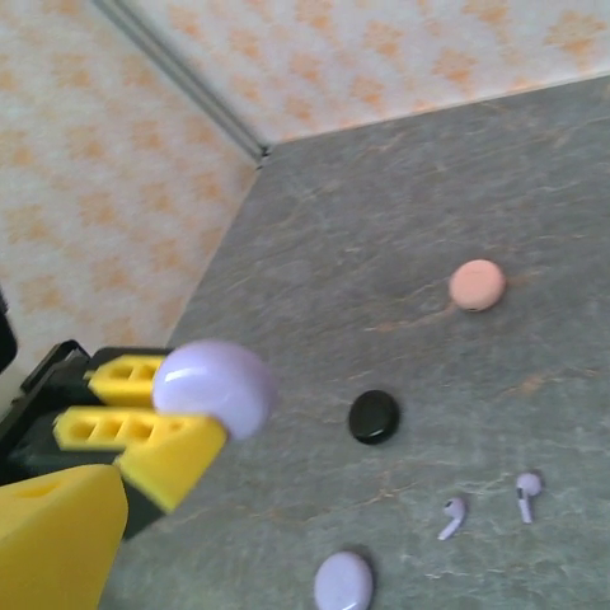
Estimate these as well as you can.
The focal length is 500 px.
After a left-right flip of the picture, where would the black round puck located at (376, 412) sit relative to the small pale earbud located at (529, 483): right or left?
[a] right [b] left
[a] right
If the image's left-right axis were kept as is, which side of the small pale earbud located at (529, 483) would the black round puck located at (376, 412) be on: right or left?
[a] left [b] right
[a] left
